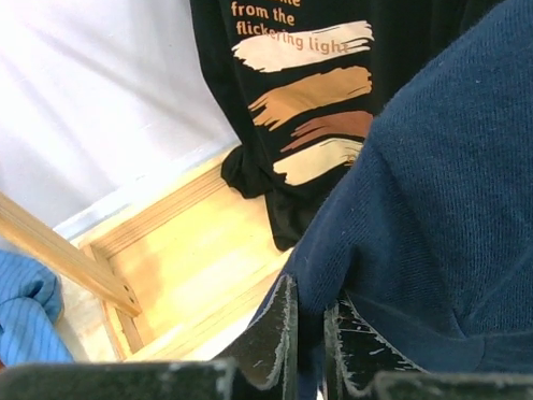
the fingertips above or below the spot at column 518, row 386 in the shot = above
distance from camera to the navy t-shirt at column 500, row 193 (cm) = 11.1
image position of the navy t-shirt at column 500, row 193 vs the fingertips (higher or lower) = higher
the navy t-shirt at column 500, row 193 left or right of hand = right
